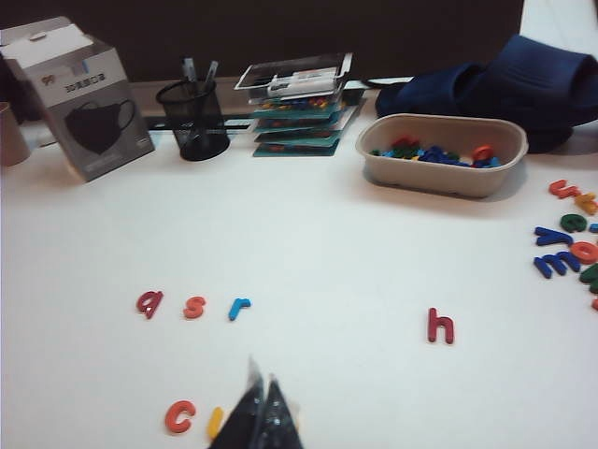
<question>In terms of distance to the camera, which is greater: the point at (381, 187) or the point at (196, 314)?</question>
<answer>the point at (381, 187)</answer>
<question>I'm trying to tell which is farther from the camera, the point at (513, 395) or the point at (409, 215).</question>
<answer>the point at (409, 215)</answer>
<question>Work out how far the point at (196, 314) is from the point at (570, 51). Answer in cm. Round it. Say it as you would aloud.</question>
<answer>fifty-two centimetres</answer>
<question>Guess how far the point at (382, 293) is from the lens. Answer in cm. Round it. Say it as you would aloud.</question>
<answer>forty centimetres</answer>
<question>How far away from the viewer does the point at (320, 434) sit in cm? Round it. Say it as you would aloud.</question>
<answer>thirty-one centimetres</answer>
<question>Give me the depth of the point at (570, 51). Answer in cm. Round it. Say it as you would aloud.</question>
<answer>fifty-one centimetres</answer>
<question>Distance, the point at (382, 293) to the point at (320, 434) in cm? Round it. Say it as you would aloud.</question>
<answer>fourteen centimetres</answer>
